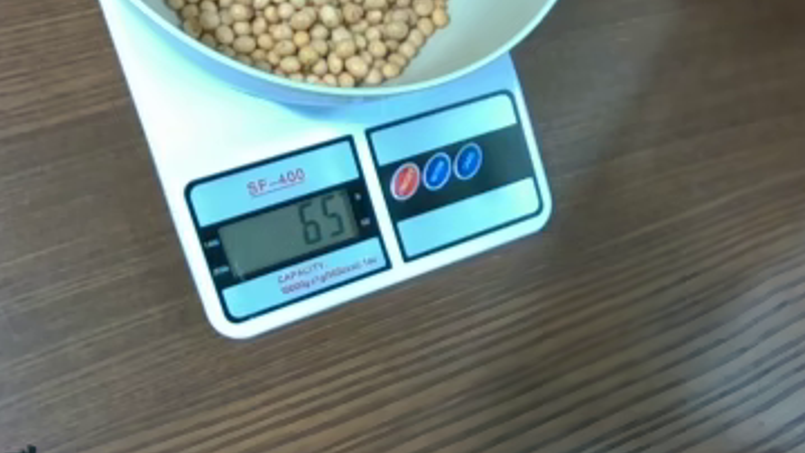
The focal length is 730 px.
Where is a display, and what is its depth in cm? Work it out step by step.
Pixel: (297, 229)
Opposite edges: (227, 253), (352, 211)
Apparent span = sqrt((352 - 227)^2 + (253 - 211)^2) = 132 px
Physical span: about 5.1 cm
Depth = focal length * physical span / apparent span = 730 * 5.1 / 132 = 28.2 cm
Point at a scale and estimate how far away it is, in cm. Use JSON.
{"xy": [332, 198], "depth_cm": 28.6}
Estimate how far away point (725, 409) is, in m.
0.349
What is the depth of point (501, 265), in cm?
32.3
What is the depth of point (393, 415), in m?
0.303
